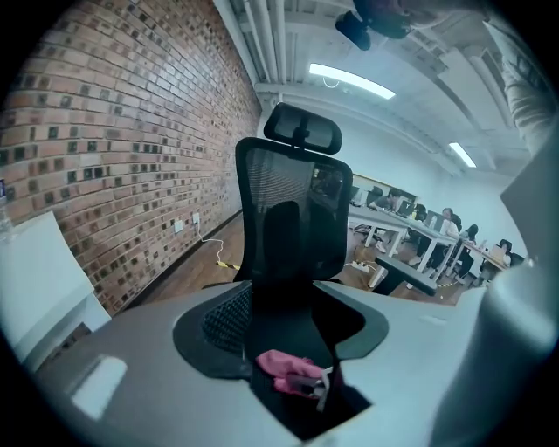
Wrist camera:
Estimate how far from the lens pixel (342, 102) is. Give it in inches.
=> 65.6 in
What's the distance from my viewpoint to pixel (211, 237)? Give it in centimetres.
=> 152.6 cm
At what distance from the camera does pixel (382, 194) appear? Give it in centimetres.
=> 241.7 cm
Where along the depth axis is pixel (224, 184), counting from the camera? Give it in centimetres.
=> 163.9 cm
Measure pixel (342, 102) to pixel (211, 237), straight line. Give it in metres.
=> 2.930 m
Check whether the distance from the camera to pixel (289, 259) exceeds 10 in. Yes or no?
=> yes
